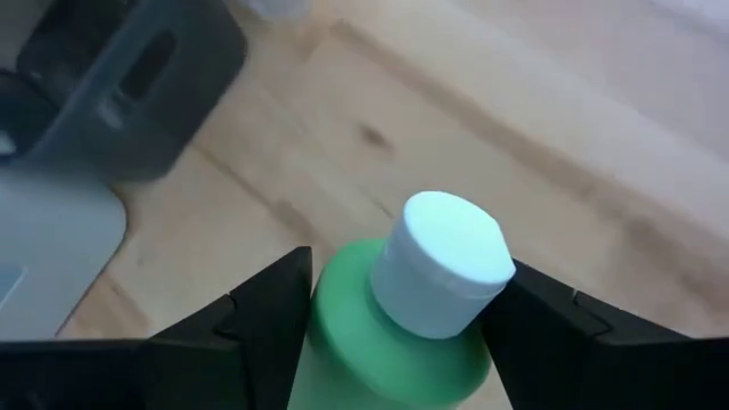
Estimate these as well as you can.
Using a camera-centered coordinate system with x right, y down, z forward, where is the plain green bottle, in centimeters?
(0.7, 3.3, 8.0)
